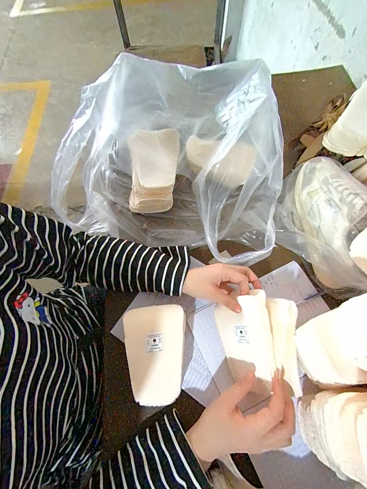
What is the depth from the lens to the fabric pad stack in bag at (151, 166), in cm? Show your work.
Edges: (154, 131), (155, 213)
Real size across the line of sight ≈ 18.7 cm
Size in the image = sqrt((155 - 154)^2 + (213 - 131)^2) = 82 px
Focal length ≈ 210 px
Depth = focal length * real size / size in the image = 210 * 18.7 / 82 = 47.9 cm
